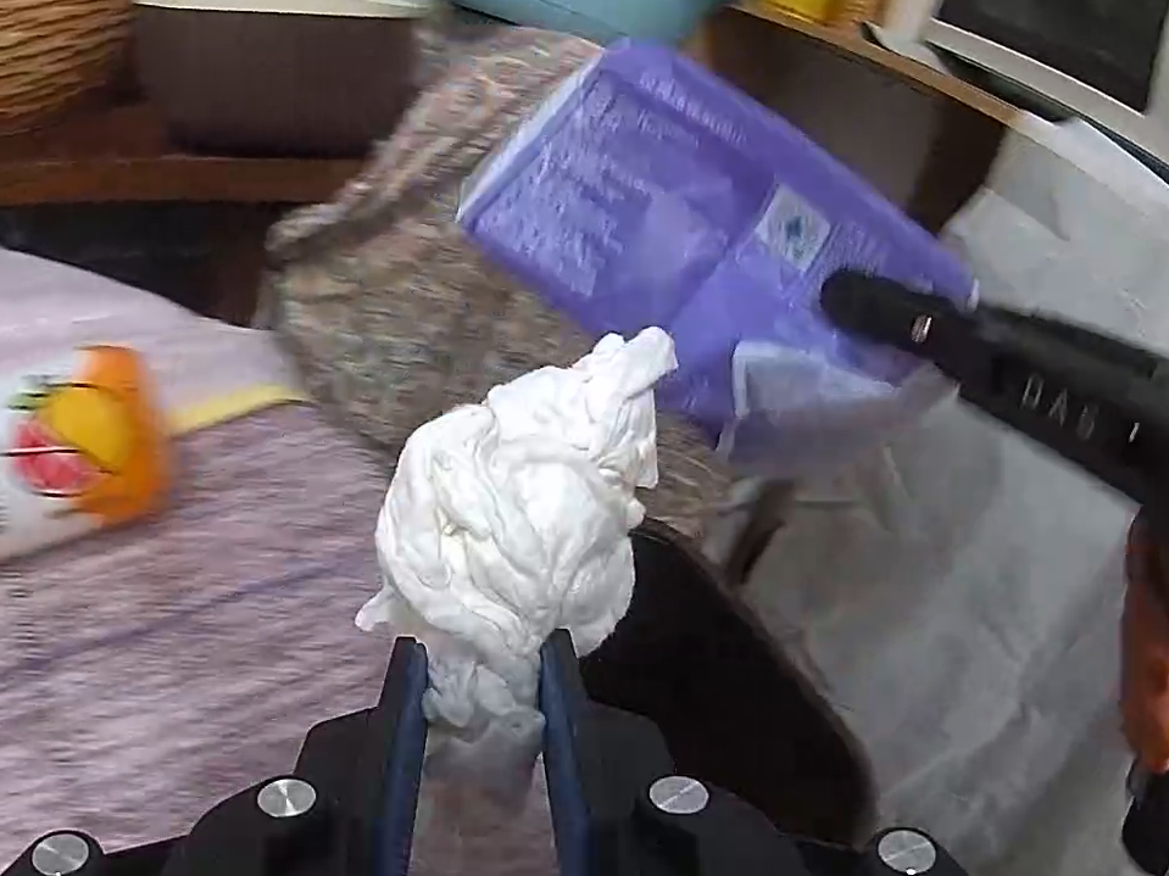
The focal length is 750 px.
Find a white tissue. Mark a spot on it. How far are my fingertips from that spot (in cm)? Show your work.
Where the fingertips would meet: at (484, 660), depth ≈ 13.1 cm
White tissue: at (512, 508), depth ≈ 11.4 cm
Forward = object depth - fingertip depth = 11.4 - 13.1 = -1.7 cm
Right of the fingertips ≈ 0.4 cm
Down from the fingertips ≈ -2.8 cm
Straight-line distance = √(forward² + right² + down²) = √((-1.7)² + 0.4² + (-2.8)²) = 3.3 cm
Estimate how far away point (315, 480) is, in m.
0.280
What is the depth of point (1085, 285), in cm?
39.9
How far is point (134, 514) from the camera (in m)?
0.229
